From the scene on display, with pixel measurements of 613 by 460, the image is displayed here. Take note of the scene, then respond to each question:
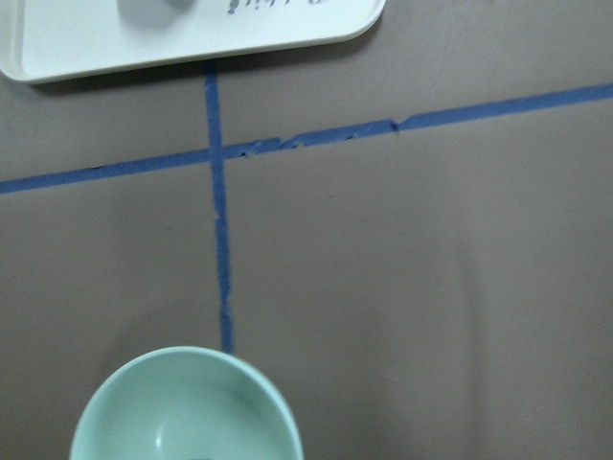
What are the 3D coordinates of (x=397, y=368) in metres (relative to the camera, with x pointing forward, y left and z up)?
(0.284, -0.058, -0.090)

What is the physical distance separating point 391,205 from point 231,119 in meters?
0.132

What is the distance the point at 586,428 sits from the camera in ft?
0.862

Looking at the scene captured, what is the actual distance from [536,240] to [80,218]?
0.321 meters

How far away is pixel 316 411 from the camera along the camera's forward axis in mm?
289

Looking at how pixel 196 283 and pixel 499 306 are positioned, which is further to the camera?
pixel 196 283

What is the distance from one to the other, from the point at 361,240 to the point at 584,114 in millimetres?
164

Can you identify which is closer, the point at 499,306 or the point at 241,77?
the point at 499,306

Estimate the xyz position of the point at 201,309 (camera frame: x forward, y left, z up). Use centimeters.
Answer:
(31.0, 7.4, -5.6)

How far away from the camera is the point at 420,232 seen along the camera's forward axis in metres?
0.292

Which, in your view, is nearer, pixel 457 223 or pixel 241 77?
pixel 457 223

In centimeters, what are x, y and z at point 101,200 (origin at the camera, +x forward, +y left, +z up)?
(33.4, 15.6, 2.1)

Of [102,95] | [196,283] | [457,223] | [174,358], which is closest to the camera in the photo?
[174,358]

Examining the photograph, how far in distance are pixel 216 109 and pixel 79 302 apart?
0.175m

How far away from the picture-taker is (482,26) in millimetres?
303

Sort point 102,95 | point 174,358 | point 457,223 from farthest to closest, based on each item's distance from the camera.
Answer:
1. point 102,95
2. point 457,223
3. point 174,358

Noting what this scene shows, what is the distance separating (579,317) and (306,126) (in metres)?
0.214

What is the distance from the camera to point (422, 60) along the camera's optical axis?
12.06 inches

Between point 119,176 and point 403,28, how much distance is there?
0.234 m

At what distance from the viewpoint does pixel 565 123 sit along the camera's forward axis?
0.937 feet

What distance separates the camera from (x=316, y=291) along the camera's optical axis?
0.299m

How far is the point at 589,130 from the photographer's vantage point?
28.3 centimetres

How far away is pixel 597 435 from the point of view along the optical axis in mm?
261
